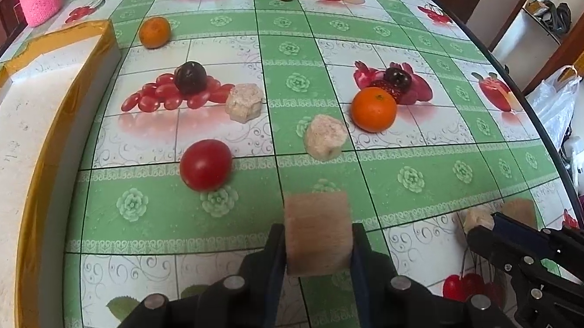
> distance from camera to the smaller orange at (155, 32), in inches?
7.6 in
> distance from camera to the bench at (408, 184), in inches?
7.4 in
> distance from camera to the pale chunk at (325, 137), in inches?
6.9 in
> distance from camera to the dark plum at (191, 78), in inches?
6.8 in
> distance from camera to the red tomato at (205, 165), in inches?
5.4 in
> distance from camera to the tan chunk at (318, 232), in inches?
4.0 in
